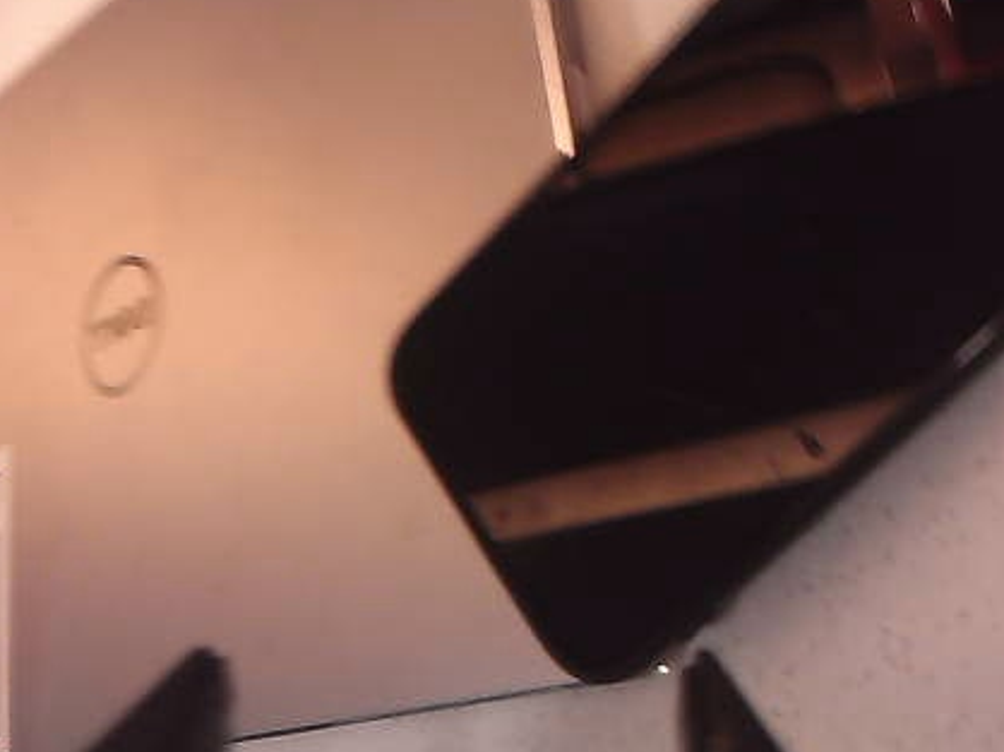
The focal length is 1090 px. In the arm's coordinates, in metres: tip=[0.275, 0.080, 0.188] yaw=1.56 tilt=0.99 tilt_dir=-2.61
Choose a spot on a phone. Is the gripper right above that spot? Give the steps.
Phone: at (863, 176)
Spot straight below the gripper: (937, 636)
Offset right in the picture ≈ 0.000 m
Offset up in the picture ≈ 0.073 m
Picture right, in the arm's axes = (cos(yaw), sin(yaw)) = (cos(1.56), sin(1.56)) = (0.011, 1.000)
Picture up, in the arm's axes = (-sin(yaw), cos(yaw)) = (-1.000, 0.011)
Move = offset right × picture right + offset up × picture up = 0.000 × (0.011, 1.000) + 0.073 × (-1.000, 0.011) = (-0.073, 0.001) m
Goal = tip + move = (0.275, 0.080) + (-0.073, 0.001) = (0.202, 0.081) m
Length of the move = √((-0.073)² + 0.001²) = 0.073 m
Lined up (within 0.02 m)? 0.073 ≥ 0.02, so no
